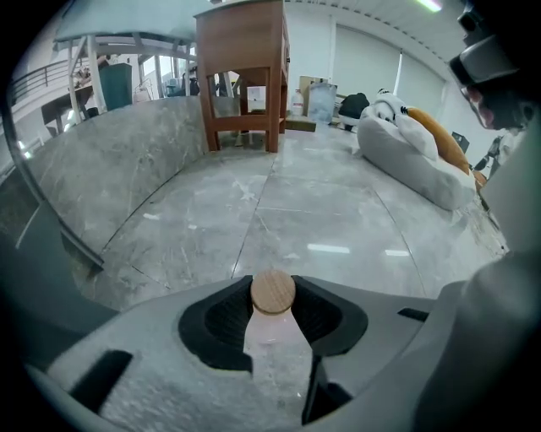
Which is farther away in this picture, the round wooden cap at x=273, y=292 or pixel x=303, y=145? Answer in JSON.
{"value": "pixel x=303, y=145"}
Depth of pixel x=357, y=188 minus depth of pixel x=232, y=212 in centimeters? Answer in JSON.
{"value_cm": 9.2}
Estimate how far from the lens pixel x=236, y=143 is. Answer in centimeters. Answer in JSON.
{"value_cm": 73.5}
Need to know the nearer one: pixel x=325, y=121 or pixel x=252, y=287. Answer in JSON.
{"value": "pixel x=252, y=287"}
